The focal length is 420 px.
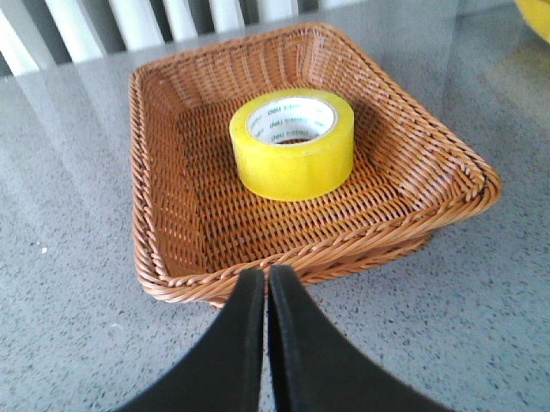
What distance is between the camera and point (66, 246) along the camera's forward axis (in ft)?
1.21

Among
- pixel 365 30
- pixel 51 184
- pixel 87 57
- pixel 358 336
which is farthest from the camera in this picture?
pixel 87 57

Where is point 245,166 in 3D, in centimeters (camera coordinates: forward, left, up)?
(35.9, 2.5, 1.9)

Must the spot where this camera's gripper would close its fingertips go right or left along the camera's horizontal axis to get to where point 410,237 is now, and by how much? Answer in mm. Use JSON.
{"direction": "right", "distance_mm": 80}

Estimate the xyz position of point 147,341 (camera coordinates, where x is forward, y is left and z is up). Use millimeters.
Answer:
(292, 87, -104)

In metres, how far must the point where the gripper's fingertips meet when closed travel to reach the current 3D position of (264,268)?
0.13

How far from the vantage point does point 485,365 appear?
25.3cm

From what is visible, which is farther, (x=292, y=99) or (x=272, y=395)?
(x=292, y=99)

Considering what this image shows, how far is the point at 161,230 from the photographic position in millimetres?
297

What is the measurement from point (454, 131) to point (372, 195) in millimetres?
133

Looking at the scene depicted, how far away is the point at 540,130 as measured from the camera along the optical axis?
0.41 metres

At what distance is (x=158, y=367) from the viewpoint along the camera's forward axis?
277 mm

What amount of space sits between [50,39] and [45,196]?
0.35 metres

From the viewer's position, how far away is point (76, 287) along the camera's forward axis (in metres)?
0.34

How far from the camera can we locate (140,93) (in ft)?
1.40

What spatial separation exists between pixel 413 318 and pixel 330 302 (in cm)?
5.5

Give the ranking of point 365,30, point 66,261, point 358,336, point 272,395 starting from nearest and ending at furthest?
point 272,395, point 358,336, point 66,261, point 365,30

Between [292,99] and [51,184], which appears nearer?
[292,99]

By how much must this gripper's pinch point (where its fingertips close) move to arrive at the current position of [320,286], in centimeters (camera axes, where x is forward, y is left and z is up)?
(19.0, -3.4, -3.7)

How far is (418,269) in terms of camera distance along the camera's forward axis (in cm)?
30.8

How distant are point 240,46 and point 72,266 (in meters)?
0.29

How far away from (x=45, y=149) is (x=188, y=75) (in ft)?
0.60

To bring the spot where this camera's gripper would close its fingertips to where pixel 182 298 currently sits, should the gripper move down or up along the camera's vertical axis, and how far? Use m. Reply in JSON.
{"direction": "down", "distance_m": 0.027}

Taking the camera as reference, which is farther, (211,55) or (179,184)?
(211,55)

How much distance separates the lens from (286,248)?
0.32m

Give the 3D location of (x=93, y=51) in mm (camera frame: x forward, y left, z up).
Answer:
(661, 281, 213)

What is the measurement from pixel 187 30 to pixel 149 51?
0.07 metres
